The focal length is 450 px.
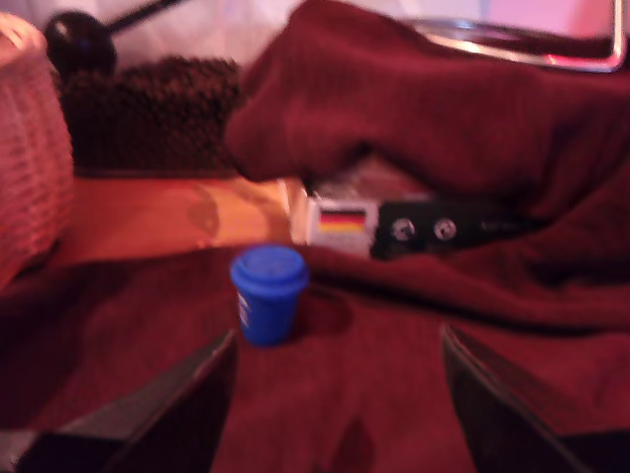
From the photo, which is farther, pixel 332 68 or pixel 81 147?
pixel 81 147

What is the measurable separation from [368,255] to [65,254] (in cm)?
17.9

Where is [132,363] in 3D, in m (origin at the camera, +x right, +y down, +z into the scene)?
(-0.079, 0.055, 0.199)

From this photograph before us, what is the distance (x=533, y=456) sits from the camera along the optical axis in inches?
3.09

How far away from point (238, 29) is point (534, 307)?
322mm

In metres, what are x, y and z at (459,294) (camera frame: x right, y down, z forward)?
(0.077, 0.031, 0.241)

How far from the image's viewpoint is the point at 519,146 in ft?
0.757

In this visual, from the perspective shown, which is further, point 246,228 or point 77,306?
point 246,228

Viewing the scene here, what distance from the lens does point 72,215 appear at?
0.309 meters

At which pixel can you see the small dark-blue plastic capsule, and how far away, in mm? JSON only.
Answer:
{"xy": [267, 294], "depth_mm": 195}

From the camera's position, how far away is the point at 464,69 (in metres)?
0.232

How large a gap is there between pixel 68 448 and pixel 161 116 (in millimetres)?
319

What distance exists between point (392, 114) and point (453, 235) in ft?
0.308

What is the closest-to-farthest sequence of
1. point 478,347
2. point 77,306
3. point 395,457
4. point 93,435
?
1. point 93,435
2. point 478,347
3. point 395,457
4. point 77,306

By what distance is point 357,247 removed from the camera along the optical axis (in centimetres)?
26.7

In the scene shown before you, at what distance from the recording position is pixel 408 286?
0.242 metres

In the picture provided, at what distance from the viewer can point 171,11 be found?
1.230ft

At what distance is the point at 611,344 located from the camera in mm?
233
